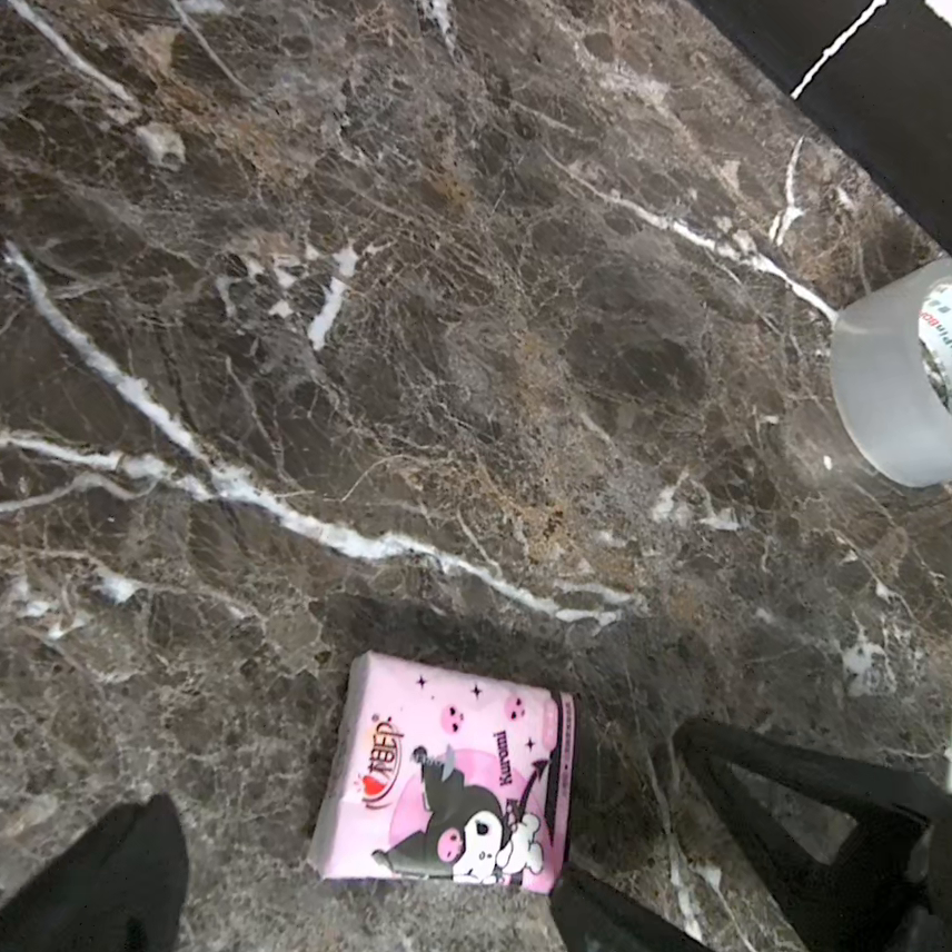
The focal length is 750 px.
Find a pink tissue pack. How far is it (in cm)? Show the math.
Pixel: (452, 774)
Endpoints: (335, 761), (567, 812)
Apparent size = √((567 - 335)² + (812 - 761)²) = 238 px
True size ≈ 7.0 cm
Depth = focal length · true size / apparent size = 750 · 7.0 / 238 = 22.1 cm
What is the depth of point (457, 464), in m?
0.268
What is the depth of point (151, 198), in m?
0.242
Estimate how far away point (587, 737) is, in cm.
26.5
